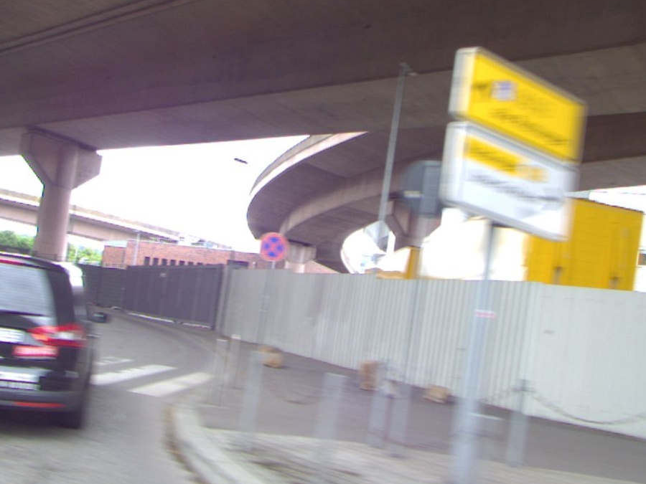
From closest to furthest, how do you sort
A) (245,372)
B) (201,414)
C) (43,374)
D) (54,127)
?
1. (43,374)
2. (201,414)
3. (245,372)
4. (54,127)

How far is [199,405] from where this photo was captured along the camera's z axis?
9.65 metres

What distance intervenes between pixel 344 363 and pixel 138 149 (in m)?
30.9

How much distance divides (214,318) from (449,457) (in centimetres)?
2060

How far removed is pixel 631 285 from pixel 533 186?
10.4 meters

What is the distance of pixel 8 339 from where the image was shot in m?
6.13

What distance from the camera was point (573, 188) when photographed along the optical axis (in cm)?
694

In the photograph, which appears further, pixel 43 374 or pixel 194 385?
pixel 194 385

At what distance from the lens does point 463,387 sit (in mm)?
15322

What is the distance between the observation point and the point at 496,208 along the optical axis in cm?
634

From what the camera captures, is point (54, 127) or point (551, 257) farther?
point (54, 127)

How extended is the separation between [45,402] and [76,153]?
43.6 meters

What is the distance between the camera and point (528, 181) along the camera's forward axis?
21.8 feet

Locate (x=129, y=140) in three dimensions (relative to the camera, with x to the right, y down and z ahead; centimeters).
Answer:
(-1210, -600, 4418)

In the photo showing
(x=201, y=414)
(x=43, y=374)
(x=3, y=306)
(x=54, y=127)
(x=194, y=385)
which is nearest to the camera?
(x=43, y=374)

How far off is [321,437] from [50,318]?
318 cm

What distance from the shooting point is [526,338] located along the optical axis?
46.5 feet

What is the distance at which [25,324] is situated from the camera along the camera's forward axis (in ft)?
20.4

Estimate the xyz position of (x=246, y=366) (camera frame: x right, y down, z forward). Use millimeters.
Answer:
(-1759, 2747, 16008)

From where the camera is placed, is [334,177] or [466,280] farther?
[334,177]

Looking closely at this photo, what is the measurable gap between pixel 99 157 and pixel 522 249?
38.4 metres

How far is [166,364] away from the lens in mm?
14757

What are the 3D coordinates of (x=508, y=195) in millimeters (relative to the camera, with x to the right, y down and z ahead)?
(1625, -384, 6435)
